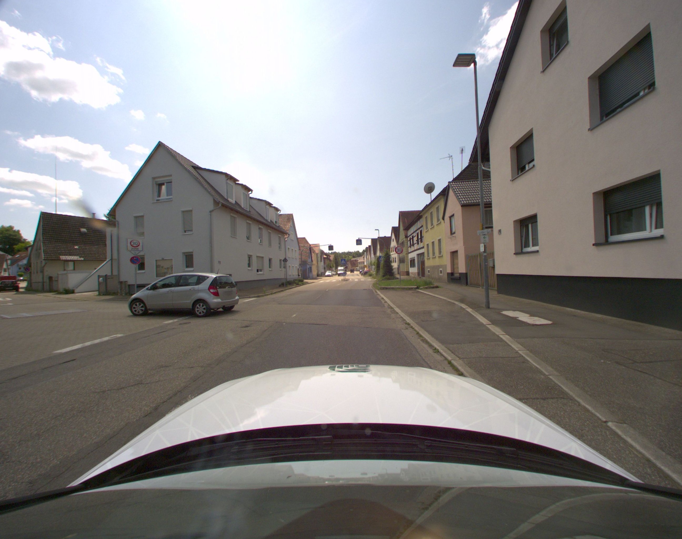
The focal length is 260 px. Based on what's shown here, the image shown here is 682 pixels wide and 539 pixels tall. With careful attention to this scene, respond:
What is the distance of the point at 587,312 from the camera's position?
6.48 m

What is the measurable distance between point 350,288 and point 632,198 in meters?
16.6

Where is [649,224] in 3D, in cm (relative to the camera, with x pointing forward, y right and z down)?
(532, 634, -89)

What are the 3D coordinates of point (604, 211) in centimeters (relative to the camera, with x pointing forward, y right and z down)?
(624, 632, -136)

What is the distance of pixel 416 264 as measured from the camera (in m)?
33.3

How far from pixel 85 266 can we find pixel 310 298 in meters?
34.9

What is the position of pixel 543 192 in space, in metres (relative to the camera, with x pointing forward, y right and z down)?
(8.08, 6.25, -2.37)

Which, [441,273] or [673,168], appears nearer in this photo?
[673,168]

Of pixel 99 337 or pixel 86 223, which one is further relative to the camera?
pixel 86 223

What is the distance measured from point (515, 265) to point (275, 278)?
25120 millimetres

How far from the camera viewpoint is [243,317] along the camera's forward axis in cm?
849

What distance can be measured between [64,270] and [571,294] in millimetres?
45725

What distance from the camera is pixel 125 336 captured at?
6.41 metres

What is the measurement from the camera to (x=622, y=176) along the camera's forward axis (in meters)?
5.51

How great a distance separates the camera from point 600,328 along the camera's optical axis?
16.6ft

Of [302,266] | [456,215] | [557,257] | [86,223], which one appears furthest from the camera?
[302,266]

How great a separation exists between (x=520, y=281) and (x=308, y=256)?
4240cm

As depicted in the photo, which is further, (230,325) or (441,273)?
(441,273)

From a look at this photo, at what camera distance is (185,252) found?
18.6m

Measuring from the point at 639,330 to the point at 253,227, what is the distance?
24801 mm

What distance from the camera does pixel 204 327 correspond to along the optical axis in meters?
7.18

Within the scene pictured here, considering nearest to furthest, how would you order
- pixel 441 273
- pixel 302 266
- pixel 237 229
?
pixel 237 229 < pixel 441 273 < pixel 302 266

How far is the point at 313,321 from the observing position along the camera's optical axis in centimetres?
772
